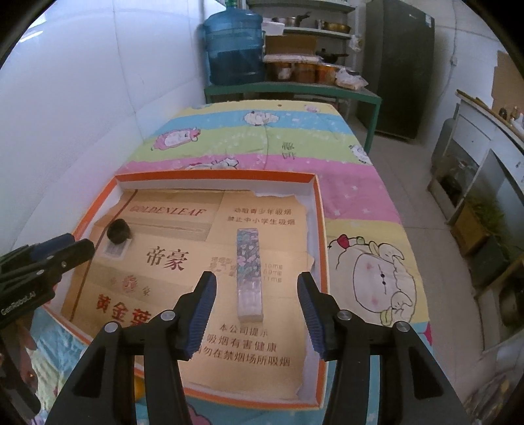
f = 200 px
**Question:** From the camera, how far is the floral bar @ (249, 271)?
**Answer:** around 6.3 in

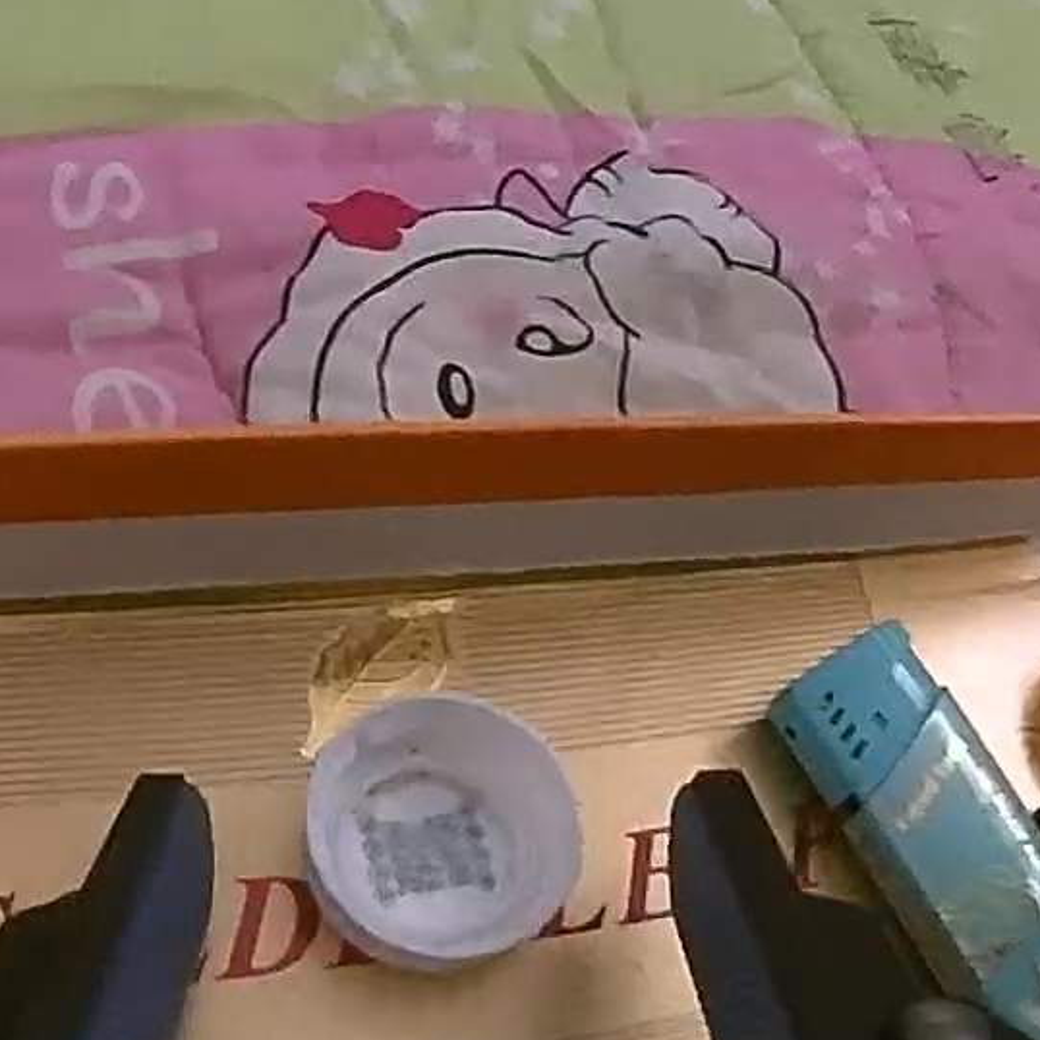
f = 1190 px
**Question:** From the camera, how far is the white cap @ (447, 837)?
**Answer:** around 5.0 in

